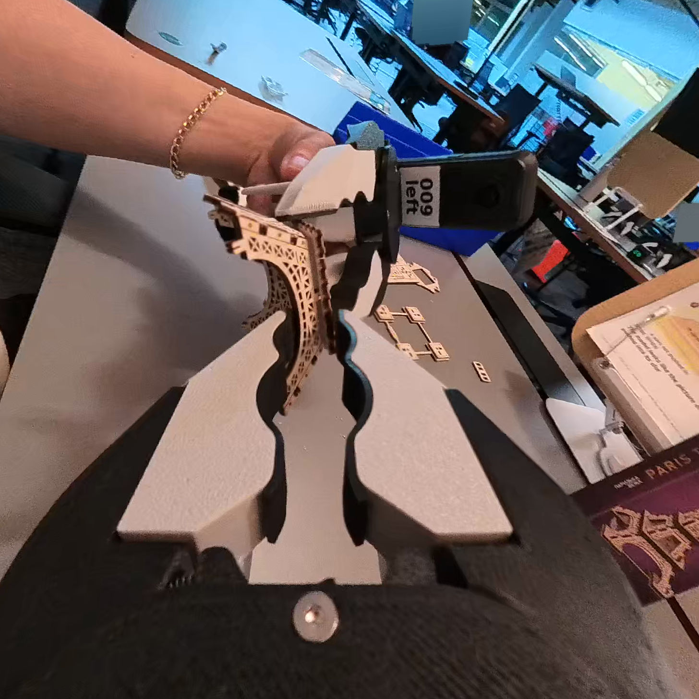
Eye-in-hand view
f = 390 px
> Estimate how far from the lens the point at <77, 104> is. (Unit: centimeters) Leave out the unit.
23.4
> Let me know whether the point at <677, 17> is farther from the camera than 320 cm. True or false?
true
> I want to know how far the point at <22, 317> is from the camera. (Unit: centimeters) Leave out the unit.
29.7
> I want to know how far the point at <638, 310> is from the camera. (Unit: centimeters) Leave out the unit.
46.5
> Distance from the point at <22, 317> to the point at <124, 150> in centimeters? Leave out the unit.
16.5
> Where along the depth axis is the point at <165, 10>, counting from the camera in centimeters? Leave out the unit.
68.5
